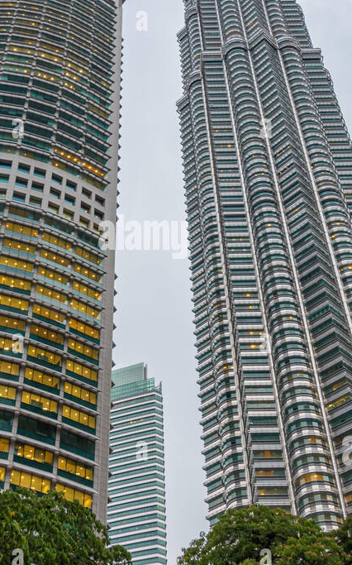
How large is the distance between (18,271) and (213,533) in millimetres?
41731

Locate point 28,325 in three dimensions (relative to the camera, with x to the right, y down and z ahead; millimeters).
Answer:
(-14034, 4080, 64878)

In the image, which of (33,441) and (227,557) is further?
(33,441)

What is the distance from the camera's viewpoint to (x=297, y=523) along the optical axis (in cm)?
3265

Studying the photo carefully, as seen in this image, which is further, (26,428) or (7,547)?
(26,428)

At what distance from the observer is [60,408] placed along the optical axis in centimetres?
6259

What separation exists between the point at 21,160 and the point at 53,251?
12.9m

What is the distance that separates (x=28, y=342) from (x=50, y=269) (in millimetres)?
9538

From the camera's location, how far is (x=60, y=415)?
204 feet

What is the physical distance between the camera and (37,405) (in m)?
61.1

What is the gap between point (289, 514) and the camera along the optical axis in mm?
33196

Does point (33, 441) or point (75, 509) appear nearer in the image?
point (75, 509)

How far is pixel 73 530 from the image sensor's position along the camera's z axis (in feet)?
80.0

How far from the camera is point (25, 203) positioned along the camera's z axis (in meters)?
72.8

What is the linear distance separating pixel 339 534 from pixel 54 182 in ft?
180

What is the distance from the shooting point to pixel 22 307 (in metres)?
65.9

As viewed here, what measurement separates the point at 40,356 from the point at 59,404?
4.97m

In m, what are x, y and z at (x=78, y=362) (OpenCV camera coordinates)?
(-9.55, 7.78, 66.64)

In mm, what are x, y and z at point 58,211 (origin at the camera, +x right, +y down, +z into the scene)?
(-13051, -7859, 75567)

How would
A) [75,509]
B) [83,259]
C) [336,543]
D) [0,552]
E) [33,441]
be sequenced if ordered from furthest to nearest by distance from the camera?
[83,259] > [33,441] > [336,543] > [75,509] > [0,552]

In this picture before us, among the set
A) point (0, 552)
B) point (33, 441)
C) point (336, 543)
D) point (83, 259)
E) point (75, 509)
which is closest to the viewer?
point (0, 552)

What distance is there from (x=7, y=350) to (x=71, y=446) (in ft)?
34.3

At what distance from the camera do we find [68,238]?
73359mm
